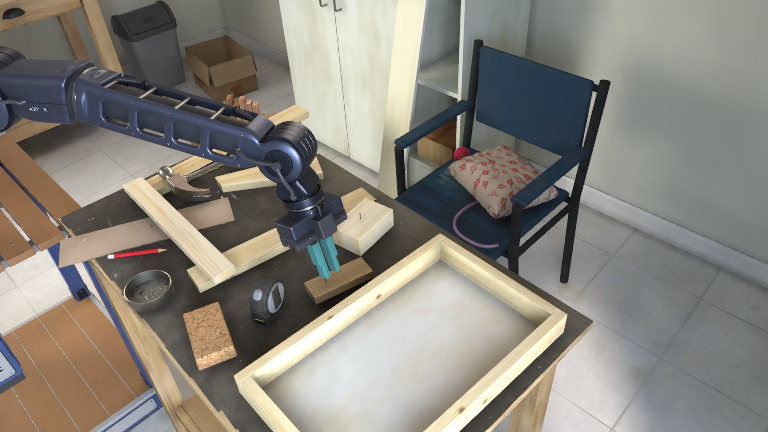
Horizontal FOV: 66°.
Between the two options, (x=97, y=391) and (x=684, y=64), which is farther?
(x=684, y=64)

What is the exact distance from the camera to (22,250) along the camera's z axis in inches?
53.99

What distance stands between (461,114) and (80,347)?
1.628 metres

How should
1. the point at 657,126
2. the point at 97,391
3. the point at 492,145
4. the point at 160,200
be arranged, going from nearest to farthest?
1. the point at 160,200
2. the point at 97,391
3. the point at 657,126
4. the point at 492,145

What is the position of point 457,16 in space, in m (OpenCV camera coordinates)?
(0.316, -0.858, 2.545)

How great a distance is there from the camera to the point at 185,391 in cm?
204.1

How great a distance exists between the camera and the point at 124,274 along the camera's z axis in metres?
1.135

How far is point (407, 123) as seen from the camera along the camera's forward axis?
238.3 centimetres

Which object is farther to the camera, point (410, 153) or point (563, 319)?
point (410, 153)

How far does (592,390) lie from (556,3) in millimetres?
1460

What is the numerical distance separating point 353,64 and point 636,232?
144.1 cm

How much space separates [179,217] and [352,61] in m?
1.636

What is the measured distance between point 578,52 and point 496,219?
0.873 meters

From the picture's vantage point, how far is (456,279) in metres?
1.078

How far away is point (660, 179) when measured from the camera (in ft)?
7.811

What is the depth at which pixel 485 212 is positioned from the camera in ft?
6.546

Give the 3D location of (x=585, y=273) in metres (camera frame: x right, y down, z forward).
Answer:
(0.809, 0.231, 2.375)

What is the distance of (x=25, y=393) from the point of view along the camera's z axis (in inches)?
73.83

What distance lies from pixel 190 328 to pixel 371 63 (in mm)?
1817

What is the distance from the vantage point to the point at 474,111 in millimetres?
2233

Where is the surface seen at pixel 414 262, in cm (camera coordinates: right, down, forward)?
(5.5, 8.3, 106.2)

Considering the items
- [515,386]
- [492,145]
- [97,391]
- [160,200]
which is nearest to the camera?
[515,386]

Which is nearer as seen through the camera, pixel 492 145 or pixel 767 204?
pixel 767 204
